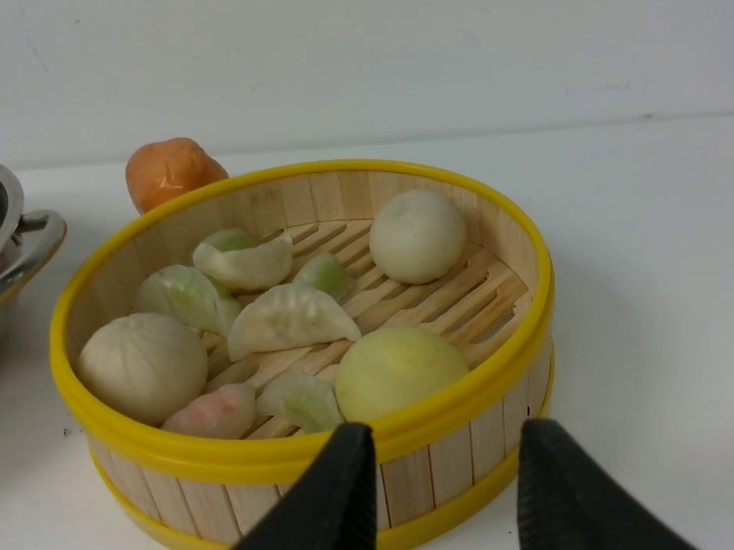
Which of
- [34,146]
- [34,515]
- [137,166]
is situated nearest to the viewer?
[34,515]

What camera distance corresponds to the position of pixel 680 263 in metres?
0.377

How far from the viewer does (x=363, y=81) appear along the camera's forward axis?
49.1cm

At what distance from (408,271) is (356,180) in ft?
0.248

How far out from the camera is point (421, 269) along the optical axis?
354 millimetres

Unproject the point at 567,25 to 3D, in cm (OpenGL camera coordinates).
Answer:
(13.2, 16.4, -46.4)

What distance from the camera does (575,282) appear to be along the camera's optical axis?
37.2 centimetres

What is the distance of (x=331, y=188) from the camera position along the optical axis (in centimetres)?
41.0

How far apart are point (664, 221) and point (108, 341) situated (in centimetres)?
30.8

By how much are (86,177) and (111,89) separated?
0.066 metres

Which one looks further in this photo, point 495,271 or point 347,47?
point 347,47

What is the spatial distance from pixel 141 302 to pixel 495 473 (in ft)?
0.620

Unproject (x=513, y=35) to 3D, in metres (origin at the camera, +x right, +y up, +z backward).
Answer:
(0.097, 0.159, -0.469)

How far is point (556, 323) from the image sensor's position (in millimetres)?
349

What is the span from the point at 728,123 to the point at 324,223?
303 millimetres

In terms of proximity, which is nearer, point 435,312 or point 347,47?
point 435,312

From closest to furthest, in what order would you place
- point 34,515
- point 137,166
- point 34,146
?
point 34,515, point 137,166, point 34,146

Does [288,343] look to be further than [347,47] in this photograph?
No

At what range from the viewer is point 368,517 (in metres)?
0.093

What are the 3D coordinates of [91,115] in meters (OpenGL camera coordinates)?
(-0.194, 0.112, -0.515)

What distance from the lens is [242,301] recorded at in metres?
0.363

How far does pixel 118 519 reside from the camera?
28.7cm

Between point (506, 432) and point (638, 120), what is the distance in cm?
33.3
